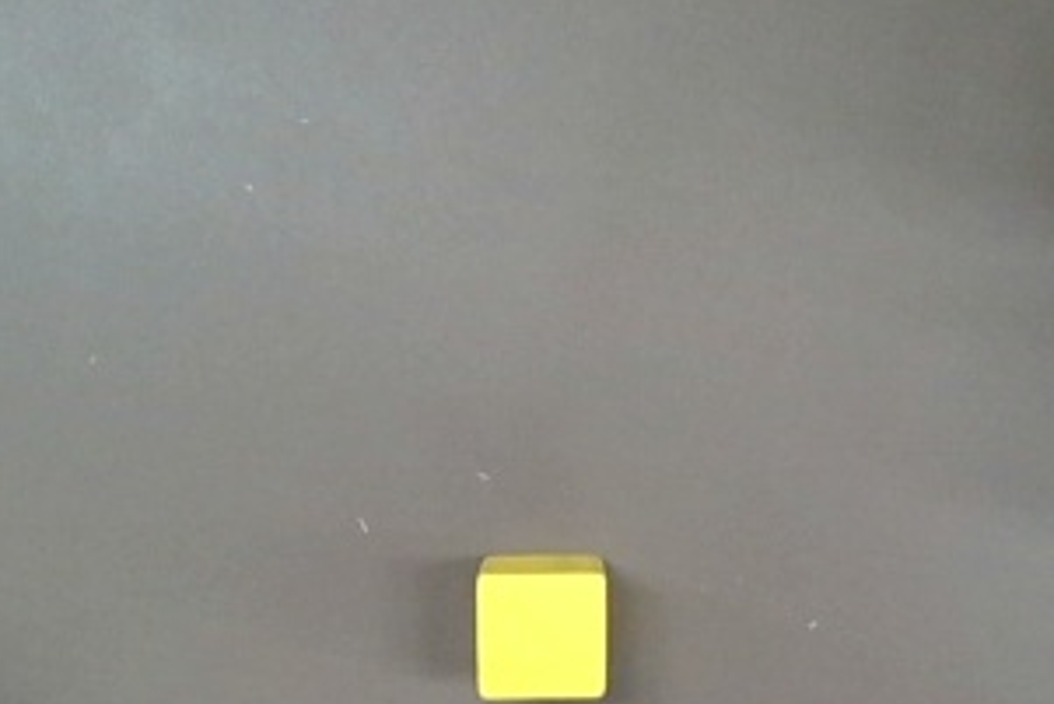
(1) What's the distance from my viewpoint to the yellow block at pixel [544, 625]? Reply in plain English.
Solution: The yellow block at pixel [544, 625] appears at a camera distance of 52 centimetres.
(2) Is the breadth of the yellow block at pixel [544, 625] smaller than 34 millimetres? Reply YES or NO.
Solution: NO
